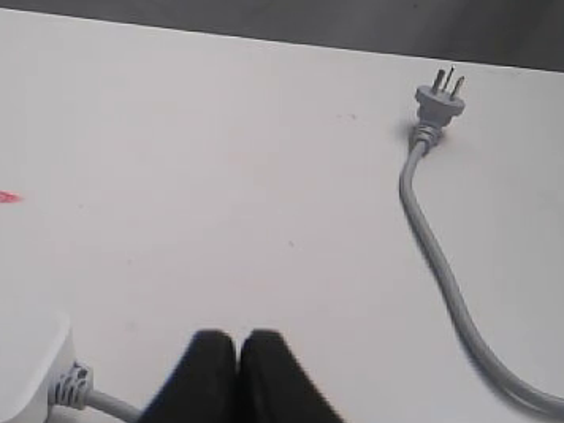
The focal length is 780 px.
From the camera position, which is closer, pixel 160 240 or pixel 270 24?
pixel 160 240

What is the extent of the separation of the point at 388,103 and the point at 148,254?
263 mm

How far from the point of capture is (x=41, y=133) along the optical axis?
0.519 metres

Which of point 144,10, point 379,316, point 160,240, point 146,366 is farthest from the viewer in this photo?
point 144,10

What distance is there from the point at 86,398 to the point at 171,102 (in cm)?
30.1

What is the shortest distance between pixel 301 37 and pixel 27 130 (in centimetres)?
77.9

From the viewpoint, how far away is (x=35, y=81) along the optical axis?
582mm

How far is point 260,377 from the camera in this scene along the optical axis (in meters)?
0.099

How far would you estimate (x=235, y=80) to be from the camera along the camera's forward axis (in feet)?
2.025

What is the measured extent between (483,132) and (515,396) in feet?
0.850

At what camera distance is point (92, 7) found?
4.009 ft

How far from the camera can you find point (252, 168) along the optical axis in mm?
510

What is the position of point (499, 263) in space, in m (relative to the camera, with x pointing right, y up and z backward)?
(0.122, -0.029, -0.451)

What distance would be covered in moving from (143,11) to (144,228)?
856 mm

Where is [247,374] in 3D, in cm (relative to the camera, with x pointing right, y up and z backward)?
(-0.4, -2.1, -10.1)

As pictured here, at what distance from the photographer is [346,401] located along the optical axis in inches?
13.89

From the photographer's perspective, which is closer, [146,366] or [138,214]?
[146,366]

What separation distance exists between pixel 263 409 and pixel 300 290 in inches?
12.69

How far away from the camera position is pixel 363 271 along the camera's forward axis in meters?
0.432

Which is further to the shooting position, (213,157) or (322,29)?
(322,29)

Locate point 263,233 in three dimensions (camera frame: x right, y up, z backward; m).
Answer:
(-0.011, -0.013, -0.452)

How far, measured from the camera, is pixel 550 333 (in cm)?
40.6

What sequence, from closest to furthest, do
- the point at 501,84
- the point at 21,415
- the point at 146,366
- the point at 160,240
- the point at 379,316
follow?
1. the point at 21,415
2. the point at 146,366
3. the point at 379,316
4. the point at 160,240
5. the point at 501,84
